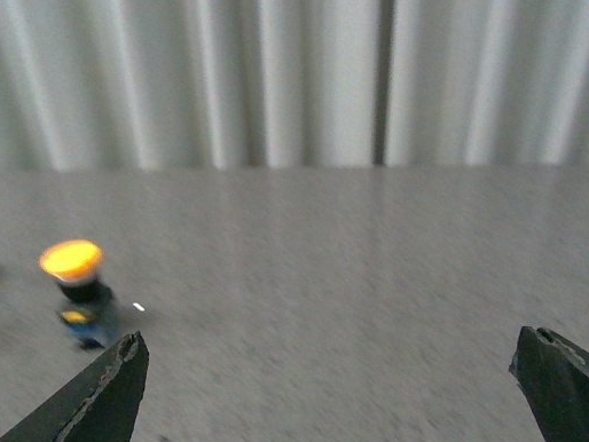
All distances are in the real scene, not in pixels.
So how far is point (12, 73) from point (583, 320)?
About 750 mm.

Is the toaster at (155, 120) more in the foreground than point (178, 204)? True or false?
Not visible.

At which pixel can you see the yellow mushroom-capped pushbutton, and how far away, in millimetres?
(75, 262), 294 mm

